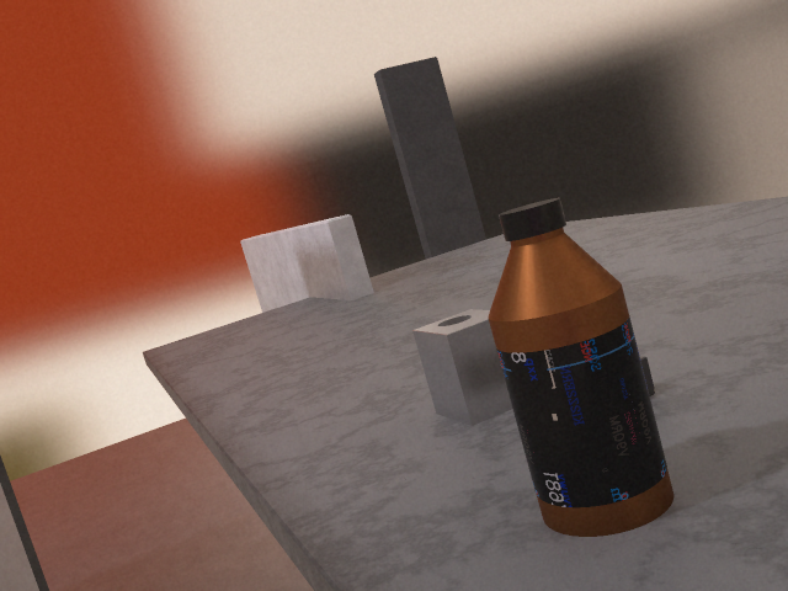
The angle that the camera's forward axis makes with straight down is 83°.
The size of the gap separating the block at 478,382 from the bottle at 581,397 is 15.6 centimetres.
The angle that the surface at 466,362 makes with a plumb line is 0°.
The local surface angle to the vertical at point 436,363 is 0°.
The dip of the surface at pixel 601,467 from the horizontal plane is 90°.
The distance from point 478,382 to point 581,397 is 22.6 centimetres.
